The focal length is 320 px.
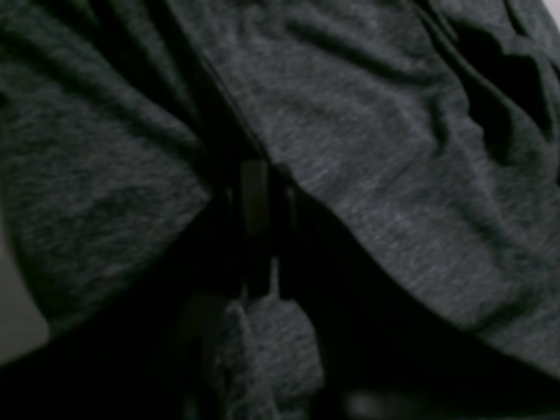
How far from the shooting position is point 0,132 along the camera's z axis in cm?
12.0

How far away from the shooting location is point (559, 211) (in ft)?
0.652

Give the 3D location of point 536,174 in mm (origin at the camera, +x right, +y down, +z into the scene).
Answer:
(158, -22, 201)

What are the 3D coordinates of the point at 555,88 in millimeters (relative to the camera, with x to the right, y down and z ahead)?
(183, -81, 216)

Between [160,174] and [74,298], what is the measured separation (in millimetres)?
57

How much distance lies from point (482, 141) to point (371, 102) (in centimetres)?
7.8

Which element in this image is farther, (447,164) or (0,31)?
(447,164)

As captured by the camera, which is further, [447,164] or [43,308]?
[447,164]

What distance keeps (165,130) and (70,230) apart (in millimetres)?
55

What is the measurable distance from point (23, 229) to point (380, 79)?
0.190 metres

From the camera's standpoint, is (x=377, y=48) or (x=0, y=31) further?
(x=377, y=48)

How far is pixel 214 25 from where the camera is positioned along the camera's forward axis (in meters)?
0.155

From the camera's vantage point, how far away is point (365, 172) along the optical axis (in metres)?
0.170

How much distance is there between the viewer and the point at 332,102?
0.569 feet

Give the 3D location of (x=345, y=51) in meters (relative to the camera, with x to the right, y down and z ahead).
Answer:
(0.037, -0.090, 0.182)

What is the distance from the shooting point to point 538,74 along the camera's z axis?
0.209 metres

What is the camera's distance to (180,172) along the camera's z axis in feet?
0.451

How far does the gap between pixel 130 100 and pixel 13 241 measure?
0.072 meters

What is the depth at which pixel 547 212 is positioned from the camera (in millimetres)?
198

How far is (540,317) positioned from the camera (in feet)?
0.597

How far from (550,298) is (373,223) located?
11.7cm
